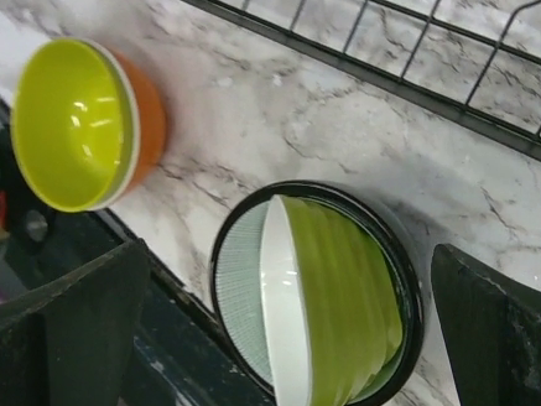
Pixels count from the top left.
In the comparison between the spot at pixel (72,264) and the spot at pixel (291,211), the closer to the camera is the spot at pixel (291,211).
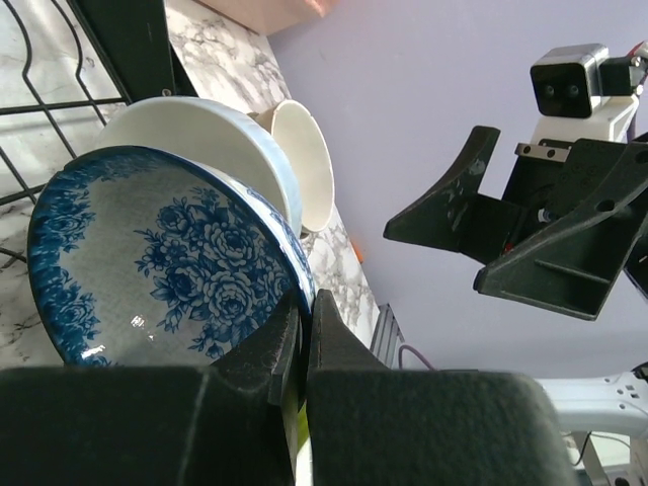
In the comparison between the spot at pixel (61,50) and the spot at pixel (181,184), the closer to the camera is the spot at pixel (181,184).
